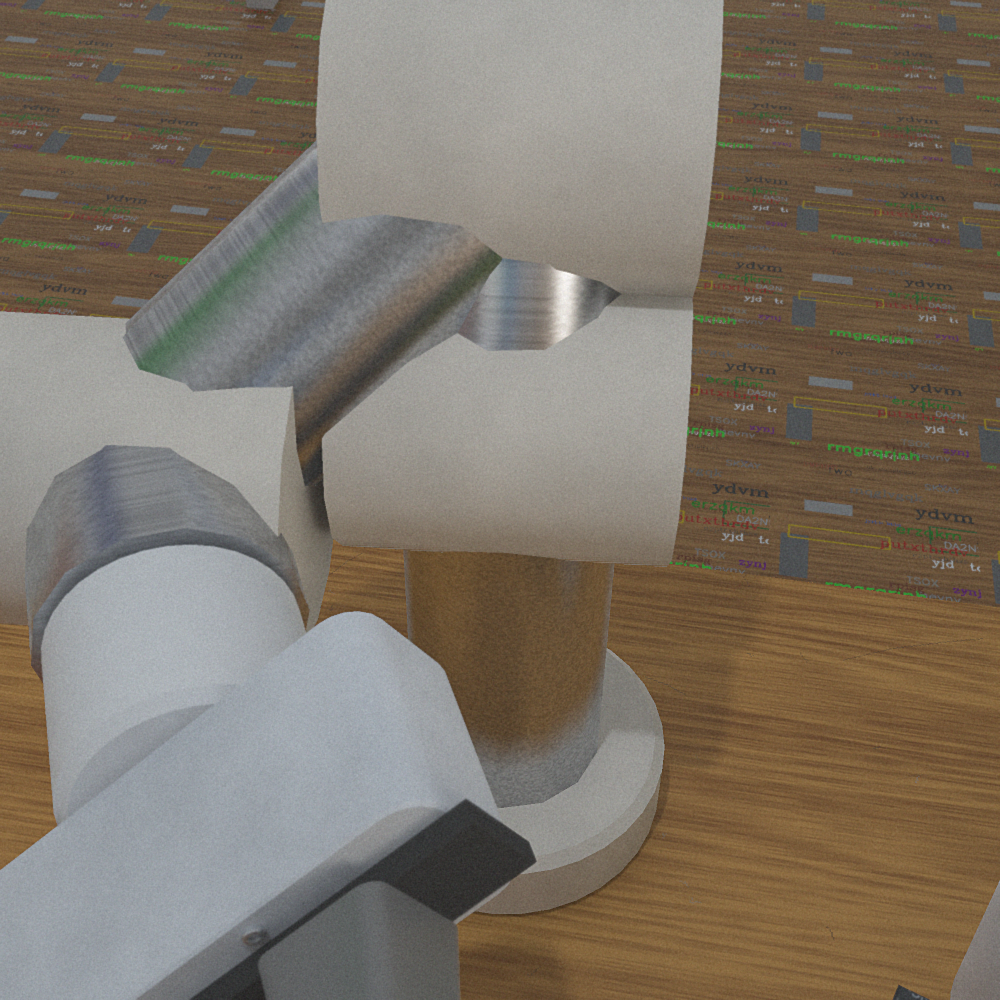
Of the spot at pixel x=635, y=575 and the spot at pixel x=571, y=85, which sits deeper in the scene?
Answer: The spot at pixel x=635, y=575.
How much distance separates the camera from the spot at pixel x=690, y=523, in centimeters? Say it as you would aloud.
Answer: One hundred fifty-eight centimetres.
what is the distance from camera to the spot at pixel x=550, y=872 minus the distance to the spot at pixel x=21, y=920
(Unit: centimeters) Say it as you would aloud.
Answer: Twenty centimetres.
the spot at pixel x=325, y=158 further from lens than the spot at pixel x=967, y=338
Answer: No.
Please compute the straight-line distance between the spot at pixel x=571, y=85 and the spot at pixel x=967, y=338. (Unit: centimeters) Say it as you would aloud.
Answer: One hundred fifty-eight centimetres.
